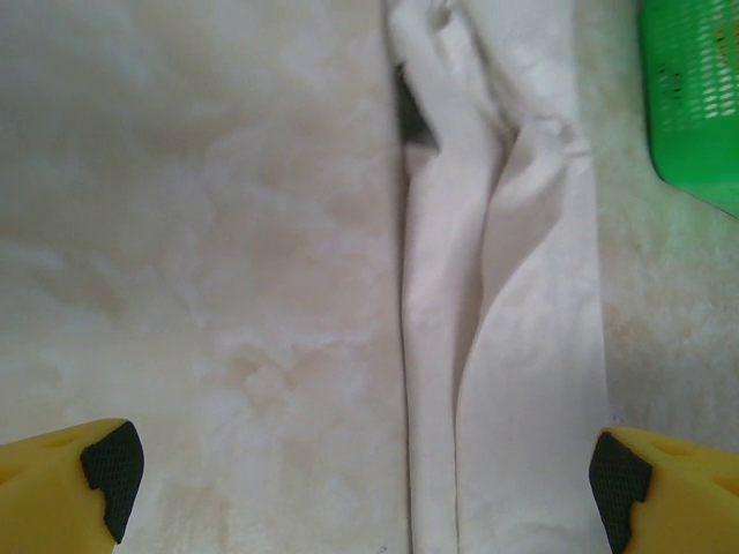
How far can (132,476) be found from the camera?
93mm

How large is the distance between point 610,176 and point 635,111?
3.84 inches

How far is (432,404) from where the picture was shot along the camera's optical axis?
237 millimetres

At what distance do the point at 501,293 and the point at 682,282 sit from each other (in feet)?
0.926

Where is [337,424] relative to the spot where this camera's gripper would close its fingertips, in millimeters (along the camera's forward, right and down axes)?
(111, -12, 30)

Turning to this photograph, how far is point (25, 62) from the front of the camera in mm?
153

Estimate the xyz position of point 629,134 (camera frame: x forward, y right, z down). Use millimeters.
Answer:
(414, 247, -135)

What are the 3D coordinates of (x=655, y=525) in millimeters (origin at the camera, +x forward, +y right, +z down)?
(75, 49, 41)

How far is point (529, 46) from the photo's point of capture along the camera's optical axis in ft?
1.092

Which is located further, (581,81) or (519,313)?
(581,81)

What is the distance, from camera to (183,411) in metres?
0.168

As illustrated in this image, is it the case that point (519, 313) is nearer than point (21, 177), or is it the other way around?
point (21, 177)

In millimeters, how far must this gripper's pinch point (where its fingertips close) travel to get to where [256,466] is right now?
106

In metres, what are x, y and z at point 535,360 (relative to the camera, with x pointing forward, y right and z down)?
(0.291, 0.111, 0.051)

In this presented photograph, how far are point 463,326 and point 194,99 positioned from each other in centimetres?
17.6

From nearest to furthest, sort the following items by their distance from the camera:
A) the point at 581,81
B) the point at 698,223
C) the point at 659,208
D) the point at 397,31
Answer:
1. the point at 397,31
2. the point at 581,81
3. the point at 659,208
4. the point at 698,223

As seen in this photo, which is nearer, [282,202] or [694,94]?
[282,202]

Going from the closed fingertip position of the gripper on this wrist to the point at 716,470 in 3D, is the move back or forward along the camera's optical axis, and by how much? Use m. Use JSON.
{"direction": "back", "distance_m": 0.022}

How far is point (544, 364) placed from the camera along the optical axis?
297 millimetres

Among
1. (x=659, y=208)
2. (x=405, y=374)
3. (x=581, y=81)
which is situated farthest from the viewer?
(x=659, y=208)

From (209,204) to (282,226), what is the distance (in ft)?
0.106

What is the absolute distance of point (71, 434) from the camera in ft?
0.275

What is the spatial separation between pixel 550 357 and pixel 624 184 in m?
0.195

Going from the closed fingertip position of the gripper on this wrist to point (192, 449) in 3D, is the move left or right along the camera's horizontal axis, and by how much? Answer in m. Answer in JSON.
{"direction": "left", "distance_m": 0.064}

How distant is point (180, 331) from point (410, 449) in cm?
12.6

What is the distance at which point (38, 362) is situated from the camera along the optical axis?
0.475 ft

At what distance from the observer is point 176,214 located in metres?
0.175
